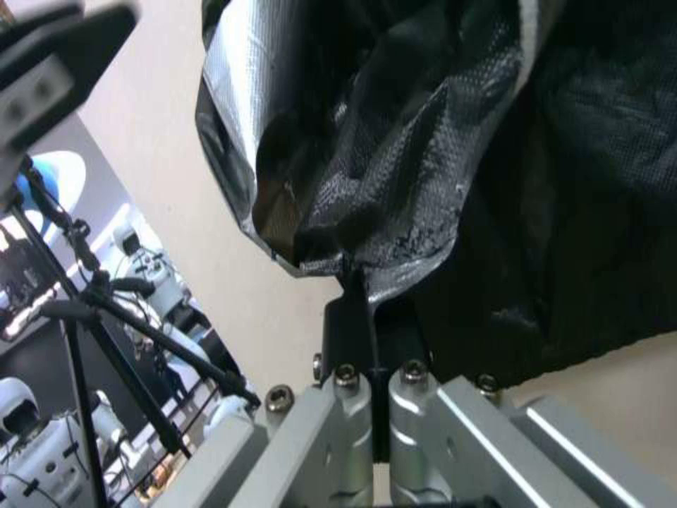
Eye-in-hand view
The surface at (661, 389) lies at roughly 11.1 inches from the camera.
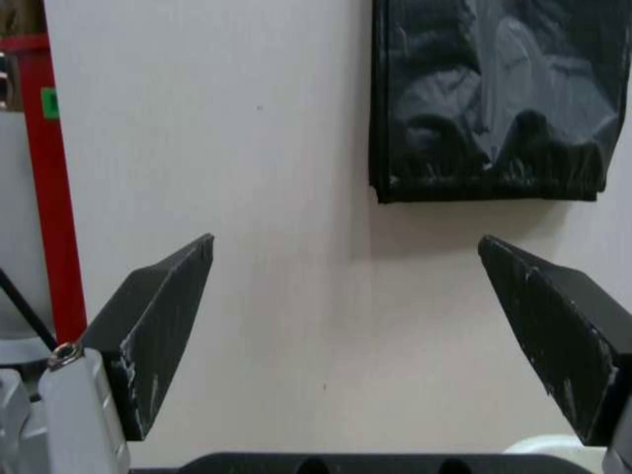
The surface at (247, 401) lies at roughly 20.2 inches from the camera.
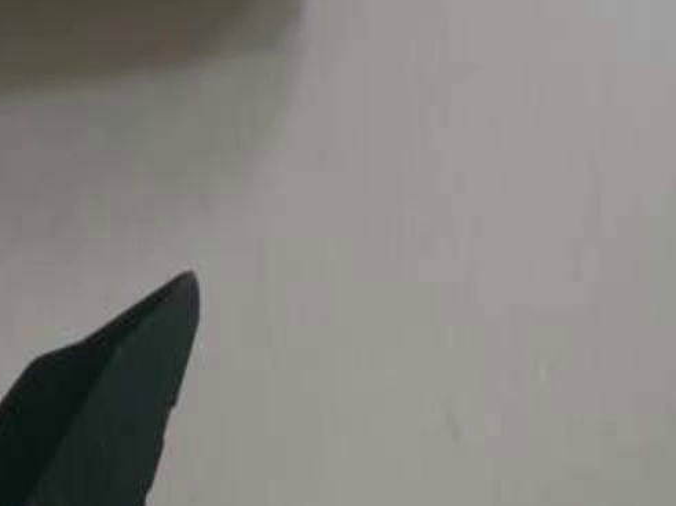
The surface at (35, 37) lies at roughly 17.6 inches from the camera.
